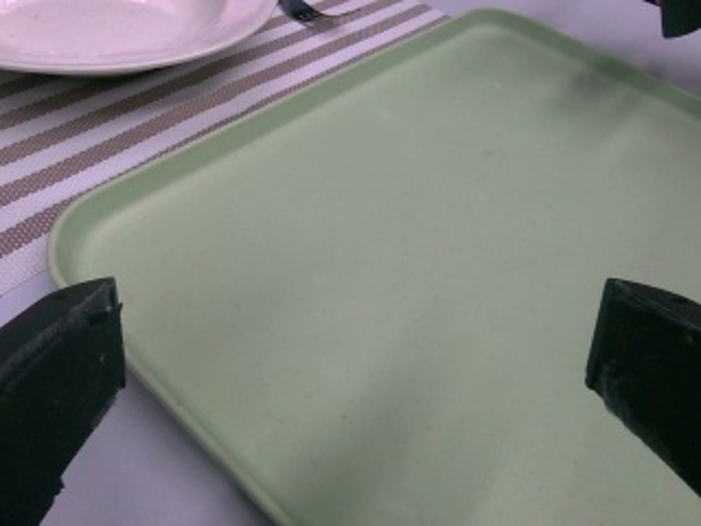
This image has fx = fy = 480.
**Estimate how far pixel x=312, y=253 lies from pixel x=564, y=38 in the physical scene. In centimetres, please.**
Just about 29.5 centimetres.

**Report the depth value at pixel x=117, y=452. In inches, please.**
5.3 inches from the camera.

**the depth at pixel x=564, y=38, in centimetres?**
Somewhere near 36.9 centimetres.

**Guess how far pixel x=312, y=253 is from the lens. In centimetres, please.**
Roughly 19.9 centimetres.

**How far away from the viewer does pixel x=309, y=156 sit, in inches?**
About 9.3 inches.

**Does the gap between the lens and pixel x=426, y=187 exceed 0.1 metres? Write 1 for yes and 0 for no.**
1

